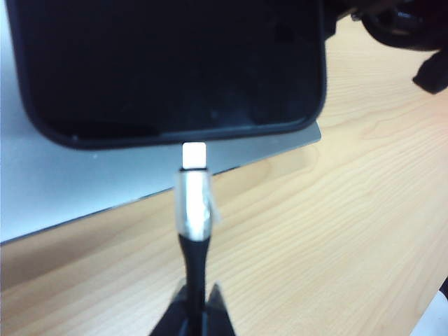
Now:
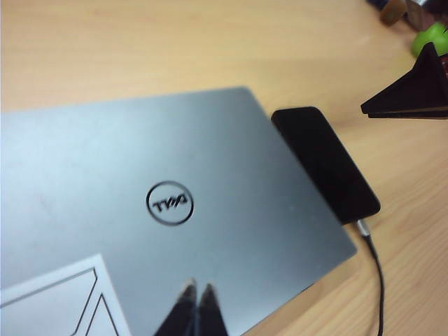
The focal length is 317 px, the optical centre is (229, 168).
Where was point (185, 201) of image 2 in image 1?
out of view
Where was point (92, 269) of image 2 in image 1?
out of view
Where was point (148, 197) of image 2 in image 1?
out of view
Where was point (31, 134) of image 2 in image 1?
out of view
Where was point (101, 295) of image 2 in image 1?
out of view
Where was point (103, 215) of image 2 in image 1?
out of view
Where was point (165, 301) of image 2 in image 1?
hidden
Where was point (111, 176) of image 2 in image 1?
out of view
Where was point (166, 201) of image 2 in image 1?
out of view
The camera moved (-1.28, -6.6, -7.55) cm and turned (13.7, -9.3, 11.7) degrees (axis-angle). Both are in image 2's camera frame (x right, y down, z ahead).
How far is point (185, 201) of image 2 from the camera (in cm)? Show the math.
In image 1: out of view, so can't triangulate
Depth by eye ≈ 27.0 cm
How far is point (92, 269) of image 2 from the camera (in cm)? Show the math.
In image 1: out of view, so can't triangulate
Depth by eye ≈ 21.3 cm
